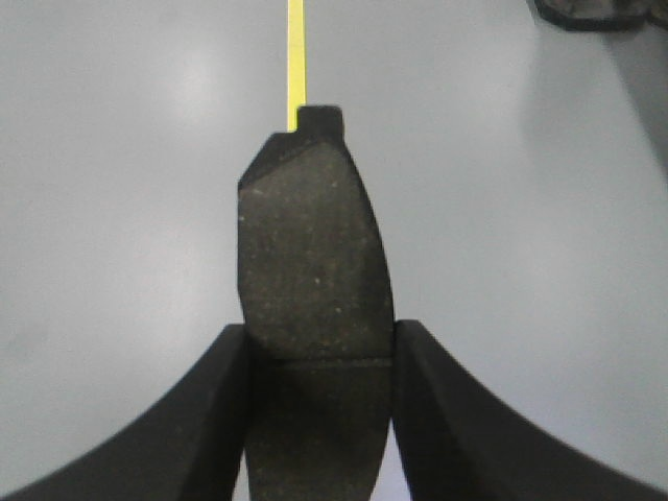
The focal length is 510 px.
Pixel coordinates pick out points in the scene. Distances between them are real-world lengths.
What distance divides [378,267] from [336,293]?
11 millimetres

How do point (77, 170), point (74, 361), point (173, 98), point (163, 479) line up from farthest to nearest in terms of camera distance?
point (173, 98) → point (77, 170) → point (74, 361) → point (163, 479)

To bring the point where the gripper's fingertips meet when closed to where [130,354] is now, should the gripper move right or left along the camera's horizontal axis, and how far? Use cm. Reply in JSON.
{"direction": "left", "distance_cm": 41.4}

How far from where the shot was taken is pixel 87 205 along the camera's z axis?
1.32 meters

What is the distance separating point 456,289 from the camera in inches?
47.71

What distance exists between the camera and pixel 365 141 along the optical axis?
4.713ft

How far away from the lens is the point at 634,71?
1582 mm

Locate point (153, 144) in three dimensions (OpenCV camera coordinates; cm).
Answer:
(-46.0, -23.6, 141.8)

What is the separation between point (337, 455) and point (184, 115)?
1.46 meters

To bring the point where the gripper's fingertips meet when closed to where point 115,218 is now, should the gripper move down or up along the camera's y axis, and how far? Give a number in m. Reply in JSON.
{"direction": "up", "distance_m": 0.060}

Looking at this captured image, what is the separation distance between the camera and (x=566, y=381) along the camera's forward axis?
3.644ft

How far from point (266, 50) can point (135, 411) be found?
1097mm

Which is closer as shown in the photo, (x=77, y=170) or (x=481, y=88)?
(x=77, y=170)

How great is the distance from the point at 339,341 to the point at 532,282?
1220 mm

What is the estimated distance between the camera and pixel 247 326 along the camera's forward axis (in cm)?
11.3

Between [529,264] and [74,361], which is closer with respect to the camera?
[74,361]

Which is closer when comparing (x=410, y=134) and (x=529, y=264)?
(x=529, y=264)

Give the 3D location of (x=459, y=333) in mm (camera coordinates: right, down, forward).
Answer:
(308, 230, 1159)

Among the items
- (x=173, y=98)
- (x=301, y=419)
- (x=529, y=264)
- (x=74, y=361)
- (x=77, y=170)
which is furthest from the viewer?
(x=173, y=98)

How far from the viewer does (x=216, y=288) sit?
1204 millimetres

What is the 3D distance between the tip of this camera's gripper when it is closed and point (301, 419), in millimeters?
14

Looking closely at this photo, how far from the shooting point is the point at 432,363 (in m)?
0.10

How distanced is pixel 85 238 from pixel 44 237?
0.10 metres

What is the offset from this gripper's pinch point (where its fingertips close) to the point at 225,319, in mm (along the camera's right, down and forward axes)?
(-216, 171, 1043)

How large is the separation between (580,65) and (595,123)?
23.8cm

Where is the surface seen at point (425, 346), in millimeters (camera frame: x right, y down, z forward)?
(23, 25, 114)

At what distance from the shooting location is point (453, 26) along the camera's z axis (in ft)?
5.52
